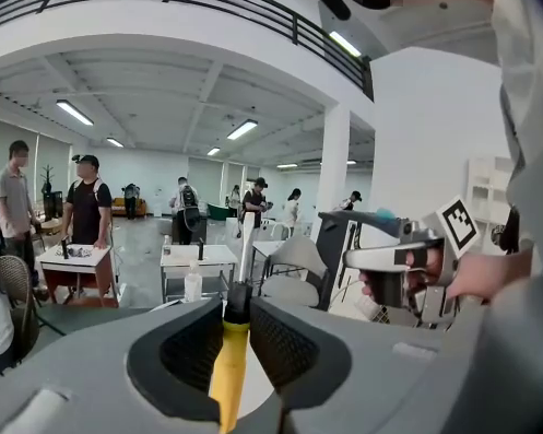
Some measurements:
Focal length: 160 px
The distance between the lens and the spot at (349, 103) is 6.3ft.
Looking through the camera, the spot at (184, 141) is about 14.2ft away.
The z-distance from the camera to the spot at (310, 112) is 8.6ft.
